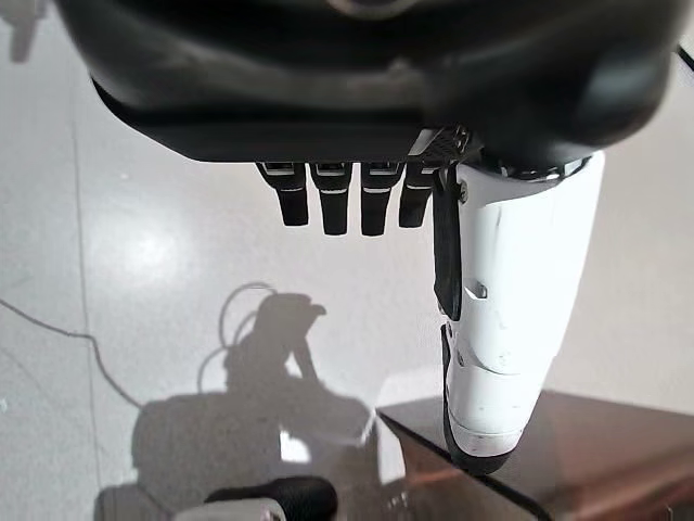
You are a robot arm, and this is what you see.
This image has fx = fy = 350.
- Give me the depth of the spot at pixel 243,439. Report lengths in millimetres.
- 513 mm
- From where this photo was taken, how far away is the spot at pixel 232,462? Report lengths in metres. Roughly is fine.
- 0.50 m
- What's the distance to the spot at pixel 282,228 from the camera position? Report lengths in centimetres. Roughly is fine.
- 65 cm
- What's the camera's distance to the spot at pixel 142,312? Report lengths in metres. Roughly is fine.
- 0.54 m
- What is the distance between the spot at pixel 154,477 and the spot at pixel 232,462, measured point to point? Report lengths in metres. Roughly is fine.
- 0.10 m
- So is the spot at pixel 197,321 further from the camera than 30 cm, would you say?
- yes
